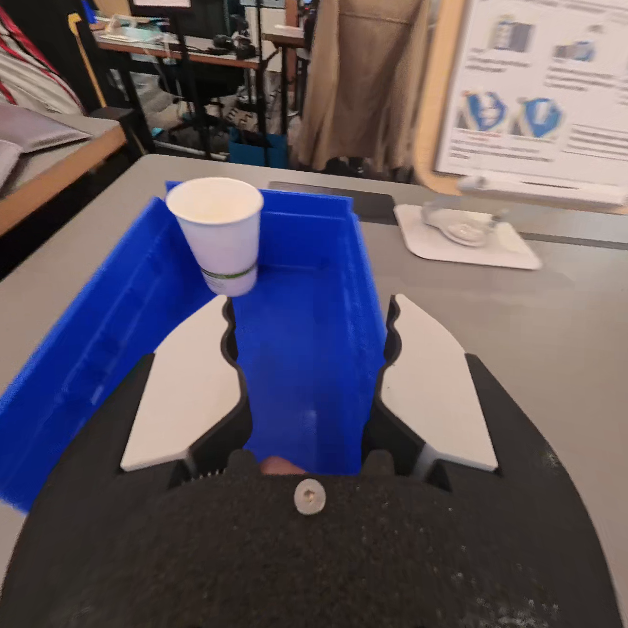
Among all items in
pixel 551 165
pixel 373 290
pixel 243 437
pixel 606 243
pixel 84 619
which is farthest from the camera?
pixel 606 243

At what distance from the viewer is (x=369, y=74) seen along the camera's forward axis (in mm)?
1331

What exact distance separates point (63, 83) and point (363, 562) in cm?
129.4

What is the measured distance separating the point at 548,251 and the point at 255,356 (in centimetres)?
54.2

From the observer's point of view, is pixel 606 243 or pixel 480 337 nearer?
pixel 480 337

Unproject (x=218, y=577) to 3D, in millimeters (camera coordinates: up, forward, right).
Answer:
(-40, 40, -14)

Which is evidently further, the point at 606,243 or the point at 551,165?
the point at 606,243

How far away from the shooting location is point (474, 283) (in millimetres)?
394

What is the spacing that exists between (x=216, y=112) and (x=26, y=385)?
3337 mm

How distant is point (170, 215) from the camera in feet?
0.96

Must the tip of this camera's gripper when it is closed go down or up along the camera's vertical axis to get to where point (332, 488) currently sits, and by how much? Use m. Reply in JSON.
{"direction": "down", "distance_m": 0.043}

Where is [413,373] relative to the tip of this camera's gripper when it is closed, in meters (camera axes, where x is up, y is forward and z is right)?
(-0.028, -0.063, 0.031)

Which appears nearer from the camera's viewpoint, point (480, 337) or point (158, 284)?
point (158, 284)

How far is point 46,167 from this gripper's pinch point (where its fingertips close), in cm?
50.6

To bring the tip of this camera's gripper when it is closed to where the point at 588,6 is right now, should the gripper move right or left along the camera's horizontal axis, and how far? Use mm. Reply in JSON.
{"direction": "right", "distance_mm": 278}

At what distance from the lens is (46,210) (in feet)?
1.36

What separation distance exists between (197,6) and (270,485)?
3212 millimetres

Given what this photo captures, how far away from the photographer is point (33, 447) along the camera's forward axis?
14.6cm

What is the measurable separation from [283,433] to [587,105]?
477 millimetres

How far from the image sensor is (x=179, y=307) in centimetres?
30.6

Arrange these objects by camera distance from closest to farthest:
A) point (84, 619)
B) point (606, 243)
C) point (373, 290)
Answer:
point (84, 619)
point (373, 290)
point (606, 243)

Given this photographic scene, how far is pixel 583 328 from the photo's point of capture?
355 mm

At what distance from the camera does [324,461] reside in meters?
0.22

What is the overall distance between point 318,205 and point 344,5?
57.72 inches

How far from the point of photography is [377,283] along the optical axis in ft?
1.23

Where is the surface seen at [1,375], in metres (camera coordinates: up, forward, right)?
(-0.056, 0.241, -0.285)

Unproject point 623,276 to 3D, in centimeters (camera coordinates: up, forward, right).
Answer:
(6.3, 44.6, 52.4)
